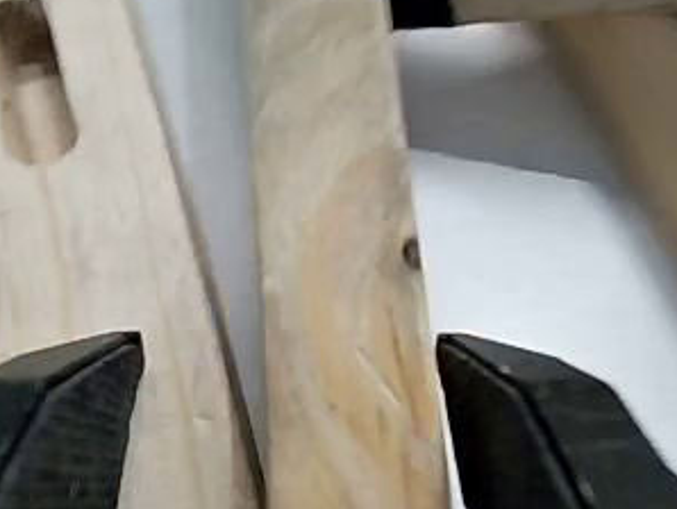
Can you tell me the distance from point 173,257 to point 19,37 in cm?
6.0

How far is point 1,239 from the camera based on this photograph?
4.45 inches

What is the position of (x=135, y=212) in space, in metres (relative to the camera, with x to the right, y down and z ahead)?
(-0.034, -0.007, 0.114)

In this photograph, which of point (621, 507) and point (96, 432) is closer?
point (621, 507)

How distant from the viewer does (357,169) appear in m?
0.10

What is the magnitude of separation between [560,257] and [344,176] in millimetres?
55

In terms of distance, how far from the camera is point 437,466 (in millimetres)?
83

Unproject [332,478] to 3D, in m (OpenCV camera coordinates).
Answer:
(-0.001, 0.028, 0.084)

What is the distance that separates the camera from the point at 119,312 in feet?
0.35

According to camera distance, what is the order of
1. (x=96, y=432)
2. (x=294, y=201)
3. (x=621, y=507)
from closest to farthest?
(x=621, y=507), (x=96, y=432), (x=294, y=201)

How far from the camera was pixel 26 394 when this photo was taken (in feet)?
0.22

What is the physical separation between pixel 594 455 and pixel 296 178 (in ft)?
0.19

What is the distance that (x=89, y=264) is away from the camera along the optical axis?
11.1cm

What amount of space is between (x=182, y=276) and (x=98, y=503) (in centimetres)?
4.1

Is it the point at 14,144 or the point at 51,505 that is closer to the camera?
the point at 51,505

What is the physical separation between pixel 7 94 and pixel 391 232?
0.08 meters

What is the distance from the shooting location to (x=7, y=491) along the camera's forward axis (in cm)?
5.8

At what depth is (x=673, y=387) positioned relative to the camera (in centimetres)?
12.8

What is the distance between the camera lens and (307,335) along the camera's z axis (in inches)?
3.64

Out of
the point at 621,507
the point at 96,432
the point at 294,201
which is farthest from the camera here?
the point at 294,201

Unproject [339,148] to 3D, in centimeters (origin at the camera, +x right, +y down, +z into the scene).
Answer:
(0.0, -1.6, 10.4)

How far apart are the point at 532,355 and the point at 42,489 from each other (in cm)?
5.6

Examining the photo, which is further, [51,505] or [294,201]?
[294,201]
